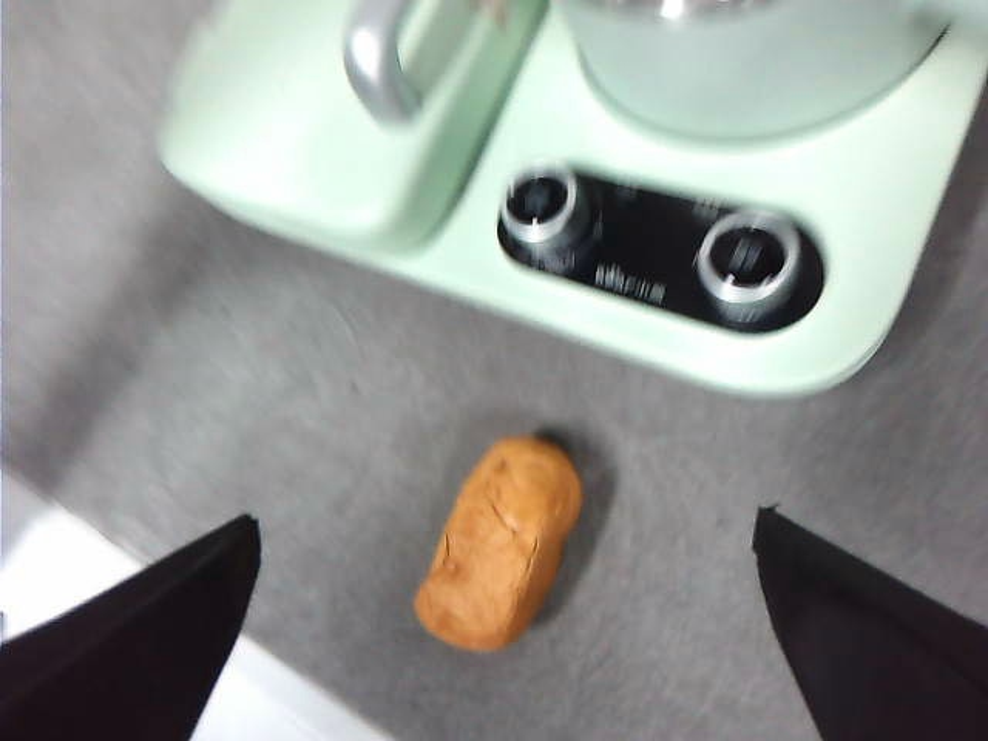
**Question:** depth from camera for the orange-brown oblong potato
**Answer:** roughly 11.1 inches

